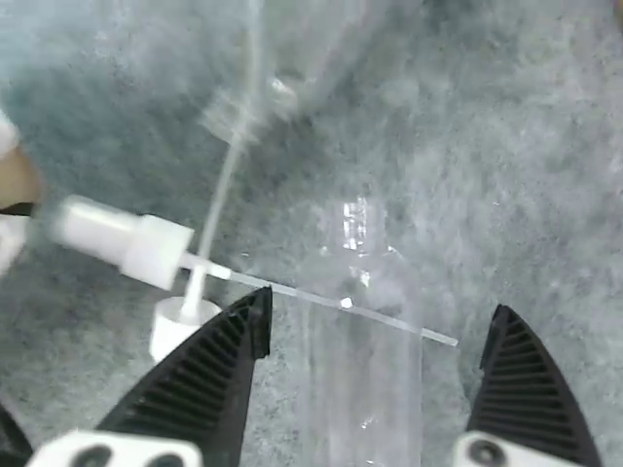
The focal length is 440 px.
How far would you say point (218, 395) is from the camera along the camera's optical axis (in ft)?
0.30

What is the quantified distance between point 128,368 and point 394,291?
108 mm

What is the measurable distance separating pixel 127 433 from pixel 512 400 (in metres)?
0.07

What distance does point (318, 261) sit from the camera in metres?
0.17

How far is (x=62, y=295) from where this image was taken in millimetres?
165

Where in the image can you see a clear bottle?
(362, 374)

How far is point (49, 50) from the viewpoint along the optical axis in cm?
16.1

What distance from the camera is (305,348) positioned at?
0.17 m

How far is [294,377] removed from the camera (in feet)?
0.57

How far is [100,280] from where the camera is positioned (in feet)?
0.55

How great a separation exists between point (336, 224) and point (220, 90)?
66 mm

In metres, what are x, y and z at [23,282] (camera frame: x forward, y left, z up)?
(0.164, 0.111, -0.018)

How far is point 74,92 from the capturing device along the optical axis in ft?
0.53

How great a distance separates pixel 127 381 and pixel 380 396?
0.10 m

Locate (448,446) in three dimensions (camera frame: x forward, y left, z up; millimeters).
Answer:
(181, -52, -87)
